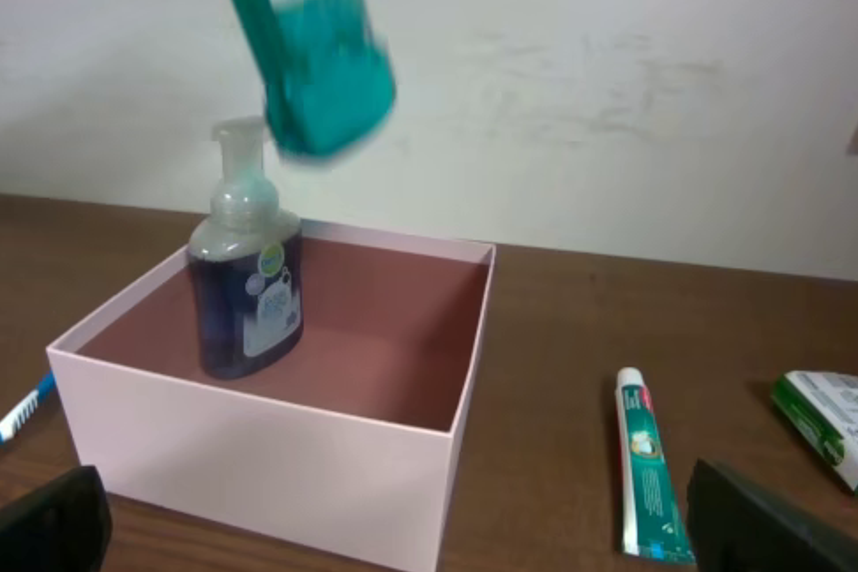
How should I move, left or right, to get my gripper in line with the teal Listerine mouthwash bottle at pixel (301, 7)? Left
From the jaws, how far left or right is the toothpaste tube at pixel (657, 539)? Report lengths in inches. 5 inches right
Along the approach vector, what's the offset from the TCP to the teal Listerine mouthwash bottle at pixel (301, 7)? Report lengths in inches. 8 inches
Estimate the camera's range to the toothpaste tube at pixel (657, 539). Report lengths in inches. 11 inches
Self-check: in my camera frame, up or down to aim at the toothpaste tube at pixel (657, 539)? Down
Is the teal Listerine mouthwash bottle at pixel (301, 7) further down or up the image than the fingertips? Up
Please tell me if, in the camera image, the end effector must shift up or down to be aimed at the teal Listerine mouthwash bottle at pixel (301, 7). Up
